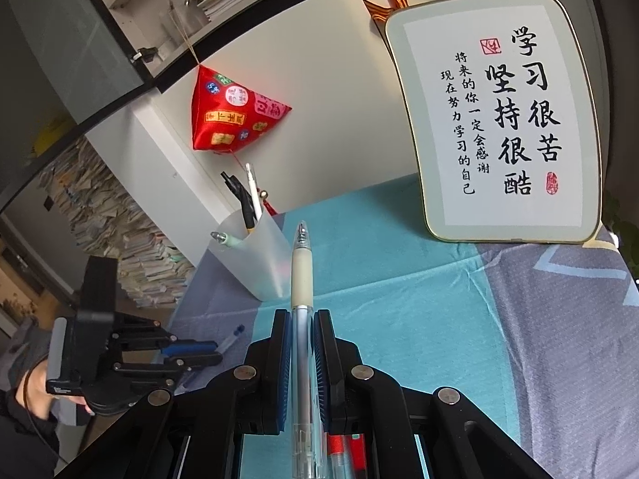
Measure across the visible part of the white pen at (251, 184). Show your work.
True span ≈ 6.4 cm
Opposite edges: (247, 163), (259, 219)
Span in pixels = √((259 - 247)² + (219 - 163)²) = 57 px
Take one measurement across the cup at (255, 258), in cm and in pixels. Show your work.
True span ≈ 7.2 cm
Opposite edges: (236, 277), (282, 233)
Span in pixels = √((282 - 236)² + (277 - 233)²) = 64 px
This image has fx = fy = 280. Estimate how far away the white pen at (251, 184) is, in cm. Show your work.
Distance = focal length × true span / span in pixels = 280 × 6.4 / 57 = 31.4 cm
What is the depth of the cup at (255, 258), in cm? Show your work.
Distance = focal length × true span / span in pixels = 280 × 7.2 / 64 = 31.5 cm
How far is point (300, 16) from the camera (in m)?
0.392
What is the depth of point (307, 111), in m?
0.535
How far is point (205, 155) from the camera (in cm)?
65.8
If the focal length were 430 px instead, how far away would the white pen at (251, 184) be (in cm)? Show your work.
Distance = focal length × true span / span in pixels = 430 × 6.4 / 57 = 48.3 cm
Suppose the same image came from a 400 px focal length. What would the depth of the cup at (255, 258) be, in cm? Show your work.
Distance = focal length × true span / span in pixels = 400 × 7.2 / 64 = 45.0 cm
